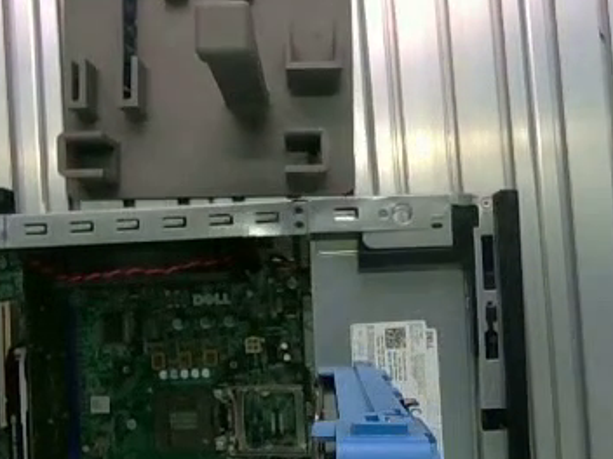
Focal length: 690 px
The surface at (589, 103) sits 512mm from the camera.
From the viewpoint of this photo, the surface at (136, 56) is 510mm away.
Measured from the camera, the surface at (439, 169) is 509mm away.
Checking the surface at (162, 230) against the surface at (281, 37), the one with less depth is the surface at (162, 230).
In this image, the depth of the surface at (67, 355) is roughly 465mm.
